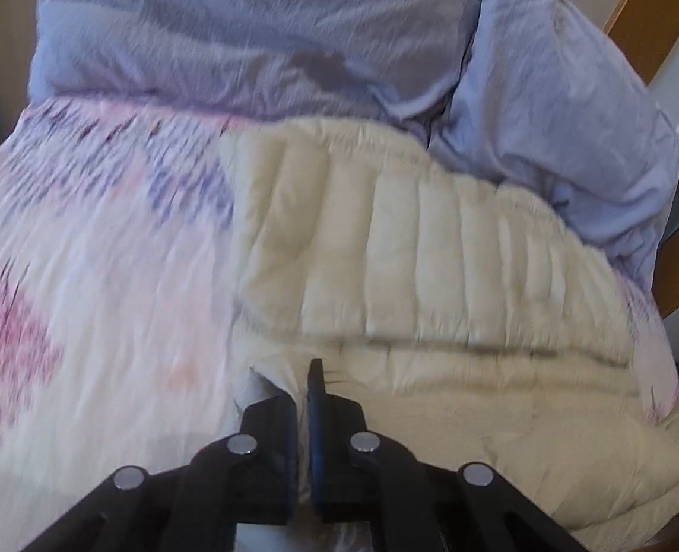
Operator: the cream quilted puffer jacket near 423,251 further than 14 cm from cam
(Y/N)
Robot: Y.
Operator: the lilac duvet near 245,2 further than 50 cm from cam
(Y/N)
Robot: N.
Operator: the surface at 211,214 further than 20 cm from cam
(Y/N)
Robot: Y.
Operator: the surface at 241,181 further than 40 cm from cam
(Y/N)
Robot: N.
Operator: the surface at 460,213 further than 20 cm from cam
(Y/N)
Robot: Y.
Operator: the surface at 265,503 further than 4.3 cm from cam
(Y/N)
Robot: Y.
